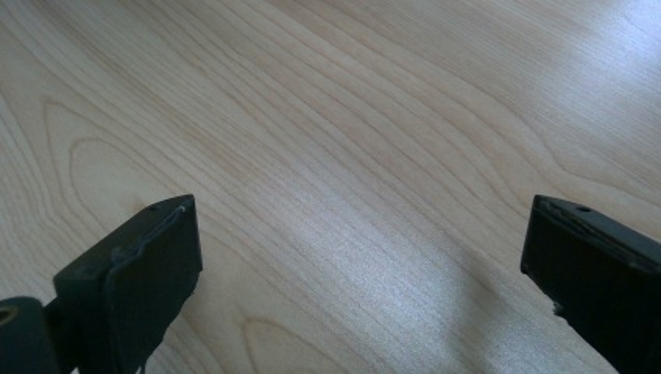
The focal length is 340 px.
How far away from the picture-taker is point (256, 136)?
135mm

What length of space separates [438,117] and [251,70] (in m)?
0.08

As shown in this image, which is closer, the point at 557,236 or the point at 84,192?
the point at 557,236

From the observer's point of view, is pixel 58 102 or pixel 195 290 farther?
pixel 58 102

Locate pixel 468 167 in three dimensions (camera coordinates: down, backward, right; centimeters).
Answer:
(-0.8, -12.9, 5.3)

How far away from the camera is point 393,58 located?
156 millimetres

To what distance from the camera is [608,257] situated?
0.06 meters

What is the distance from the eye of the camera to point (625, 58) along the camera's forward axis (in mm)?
158

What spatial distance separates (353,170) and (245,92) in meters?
0.06

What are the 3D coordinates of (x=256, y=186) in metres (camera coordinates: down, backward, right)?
(-0.001, -0.124, -0.027)

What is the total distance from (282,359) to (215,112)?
97mm

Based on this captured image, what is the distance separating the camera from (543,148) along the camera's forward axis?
0.438 ft

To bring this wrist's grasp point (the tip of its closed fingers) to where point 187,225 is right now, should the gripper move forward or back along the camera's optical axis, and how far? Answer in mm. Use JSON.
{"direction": "back", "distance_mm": 27}

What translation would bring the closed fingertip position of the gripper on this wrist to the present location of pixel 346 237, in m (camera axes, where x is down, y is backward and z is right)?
(0.009, -0.003, -0.003)

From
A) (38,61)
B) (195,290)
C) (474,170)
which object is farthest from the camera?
(38,61)

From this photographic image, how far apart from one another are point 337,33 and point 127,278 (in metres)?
0.14

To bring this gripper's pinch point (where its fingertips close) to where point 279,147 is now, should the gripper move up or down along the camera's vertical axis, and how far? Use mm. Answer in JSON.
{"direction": "up", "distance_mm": 24}

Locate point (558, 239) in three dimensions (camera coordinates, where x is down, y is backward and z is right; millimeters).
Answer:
(11, -72, 49)

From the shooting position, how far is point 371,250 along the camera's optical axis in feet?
0.37

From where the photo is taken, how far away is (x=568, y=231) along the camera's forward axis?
70 millimetres

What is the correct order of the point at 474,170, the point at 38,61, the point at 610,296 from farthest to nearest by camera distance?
the point at 38,61 > the point at 474,170 > the point at 610,296

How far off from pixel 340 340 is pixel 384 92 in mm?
100

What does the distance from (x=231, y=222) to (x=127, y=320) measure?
0.06 m

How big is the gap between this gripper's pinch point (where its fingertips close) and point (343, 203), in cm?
1.0

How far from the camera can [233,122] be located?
0.14 m

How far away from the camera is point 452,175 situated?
0.13 m

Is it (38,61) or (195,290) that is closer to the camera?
(195,290)
